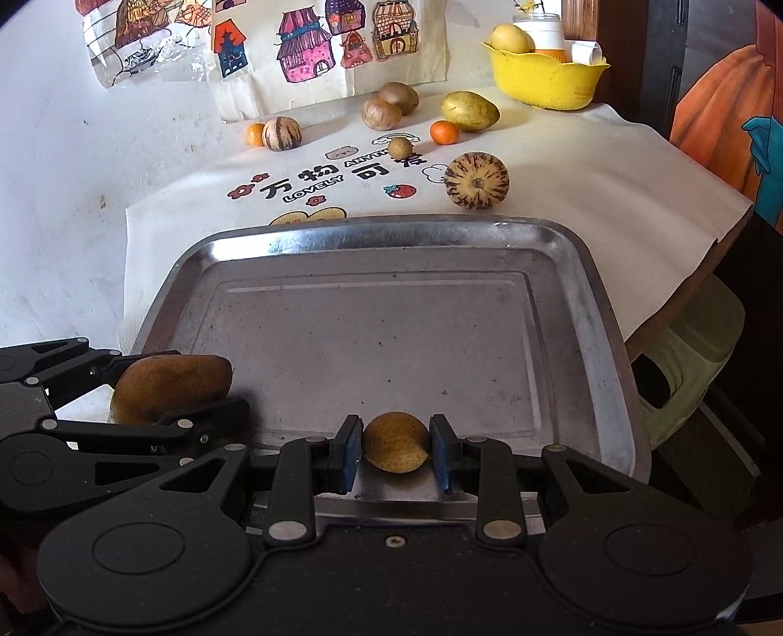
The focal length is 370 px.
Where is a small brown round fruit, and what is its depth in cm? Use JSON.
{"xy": [395, 442], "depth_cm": 13.2}
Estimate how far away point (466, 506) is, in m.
0.150
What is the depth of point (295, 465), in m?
0.080
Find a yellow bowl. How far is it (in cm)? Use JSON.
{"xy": [539, 80], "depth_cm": 41.0}
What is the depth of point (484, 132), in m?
0.404
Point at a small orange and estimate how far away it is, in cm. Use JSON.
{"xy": [444, 133], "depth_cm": 37.1}
